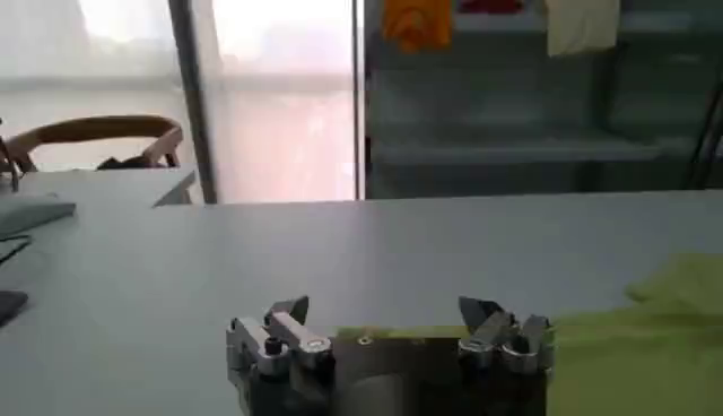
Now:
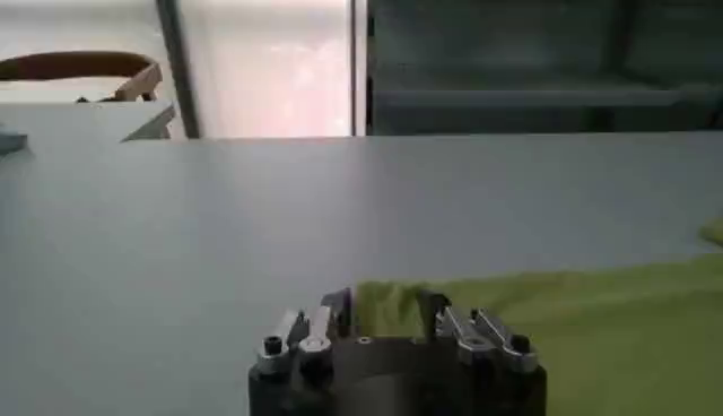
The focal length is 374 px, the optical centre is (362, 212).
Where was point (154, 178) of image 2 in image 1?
[178, 240]
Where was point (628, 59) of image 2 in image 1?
[612, 115]
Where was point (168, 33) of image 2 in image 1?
[190, 96]
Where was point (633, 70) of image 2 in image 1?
[616, 125]
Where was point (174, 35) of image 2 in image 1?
[196, 100]
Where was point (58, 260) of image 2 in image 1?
[104, 310]
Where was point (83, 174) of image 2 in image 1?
[120, 237]
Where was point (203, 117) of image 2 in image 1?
[219, 171]
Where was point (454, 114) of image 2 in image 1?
[452, 167]
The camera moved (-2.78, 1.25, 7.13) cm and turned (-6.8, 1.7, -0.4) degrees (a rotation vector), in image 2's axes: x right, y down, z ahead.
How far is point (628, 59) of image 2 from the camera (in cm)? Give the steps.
Match in image 1: (612, 115)
Lens distortion: small
With the camera's turn undone = (612, 115) rotated by (6.8, -1.7, 0.4) degrees = (606, 70)
Parallax in x = 606 - 628 = -22 px
Pixels from centre = 606 - 362 = 244 px
Depth = (focal length * move right - pixels from centre * move ahead) / parallax = (374 * (-2.78) - 244 * 7.13) / (-22) = (-1039.72 - 1739.72) / (-22) = -2779.44 / (-22) = 126.3 cm
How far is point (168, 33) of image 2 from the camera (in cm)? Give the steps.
Match in image 1: (190, 96)
Lens distortion: small
With the camera's turn undone = (190, 96) rotated by (6.8, -1.7, 0.4) degrees = (169, 42)
Parallax in y = 42 - 33 = 9 px, too small to triangulate
Depth ≈ 138.8 cm
